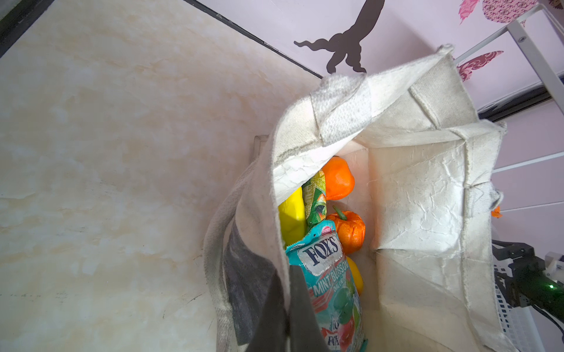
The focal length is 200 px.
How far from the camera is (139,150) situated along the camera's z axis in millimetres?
291

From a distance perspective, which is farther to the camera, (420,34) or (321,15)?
(420,34)

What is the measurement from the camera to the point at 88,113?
27.5cm

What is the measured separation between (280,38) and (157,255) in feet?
1.746

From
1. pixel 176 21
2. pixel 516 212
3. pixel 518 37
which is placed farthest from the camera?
pixel 516 212

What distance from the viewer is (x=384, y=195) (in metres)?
0.301

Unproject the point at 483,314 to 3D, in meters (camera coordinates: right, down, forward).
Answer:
(0.215, 0.149, 0.214)

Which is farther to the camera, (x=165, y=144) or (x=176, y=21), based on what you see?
(x=176, y=21)

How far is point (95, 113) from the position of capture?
0.279m

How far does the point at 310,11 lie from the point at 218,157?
404 millimetres

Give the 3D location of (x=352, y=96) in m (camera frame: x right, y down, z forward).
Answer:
(0.044, -0.043, 0.128)

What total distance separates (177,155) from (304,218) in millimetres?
219

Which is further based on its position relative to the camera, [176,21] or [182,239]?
[176,21]

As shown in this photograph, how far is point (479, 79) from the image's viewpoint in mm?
629

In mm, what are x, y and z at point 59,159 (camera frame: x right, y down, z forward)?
(-280, -10, 245)

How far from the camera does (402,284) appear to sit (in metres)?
0.272

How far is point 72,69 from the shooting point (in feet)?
0.929

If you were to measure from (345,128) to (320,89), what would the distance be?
0.104 feet

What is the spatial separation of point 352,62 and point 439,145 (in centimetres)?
44.8

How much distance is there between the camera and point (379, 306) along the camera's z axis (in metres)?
0.271

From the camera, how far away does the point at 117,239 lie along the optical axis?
0.247 meters

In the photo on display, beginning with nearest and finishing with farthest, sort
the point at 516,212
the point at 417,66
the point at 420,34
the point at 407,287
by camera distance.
1. the point at 417,66
2. the point at 407,287
3. the point at 420,34
4. the point at 516,212

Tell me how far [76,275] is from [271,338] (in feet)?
0.950
